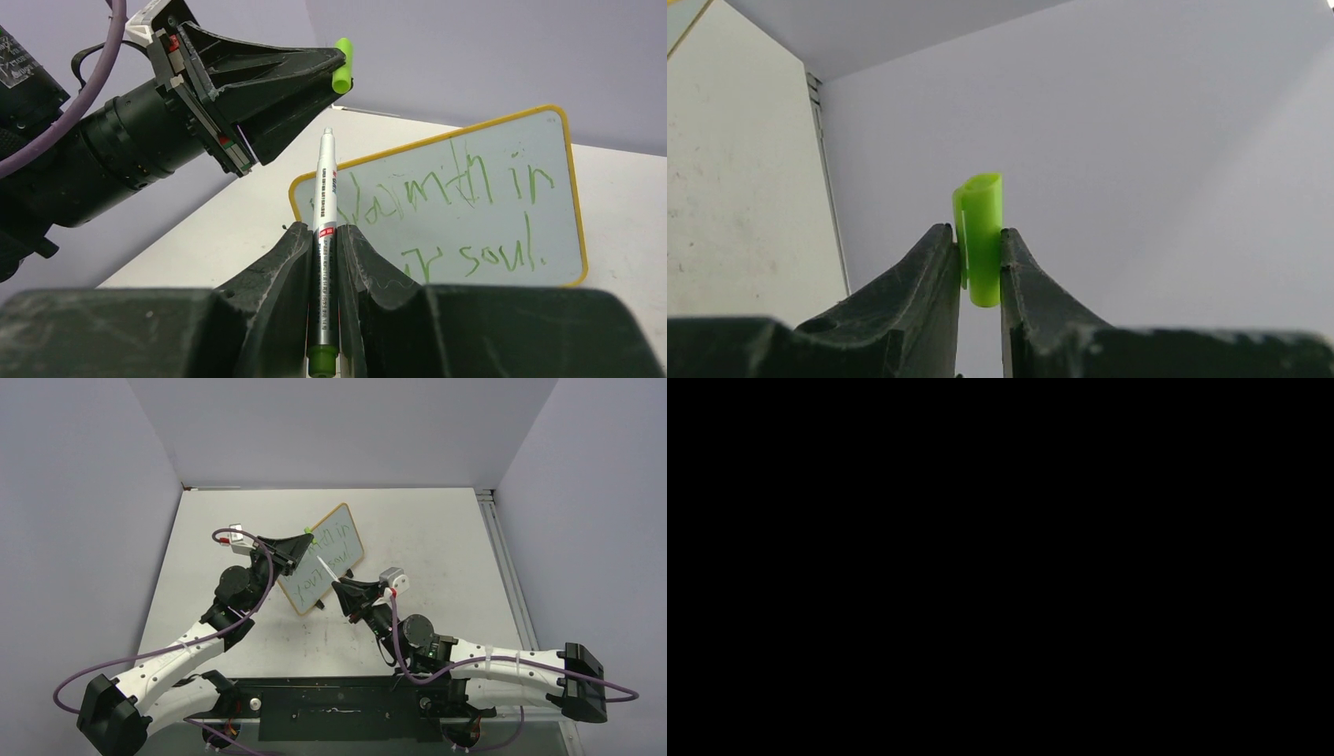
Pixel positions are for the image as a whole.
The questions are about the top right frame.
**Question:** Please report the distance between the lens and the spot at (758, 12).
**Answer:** about 70.4cm

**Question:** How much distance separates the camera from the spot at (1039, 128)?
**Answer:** about 86.2cm

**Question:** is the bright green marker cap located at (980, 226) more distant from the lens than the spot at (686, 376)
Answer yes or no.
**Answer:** yes

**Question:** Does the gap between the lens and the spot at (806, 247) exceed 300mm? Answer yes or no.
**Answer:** yes

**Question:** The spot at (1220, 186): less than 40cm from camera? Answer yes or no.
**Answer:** no

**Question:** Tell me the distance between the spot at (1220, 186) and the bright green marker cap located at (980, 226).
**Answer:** about 76.4cm

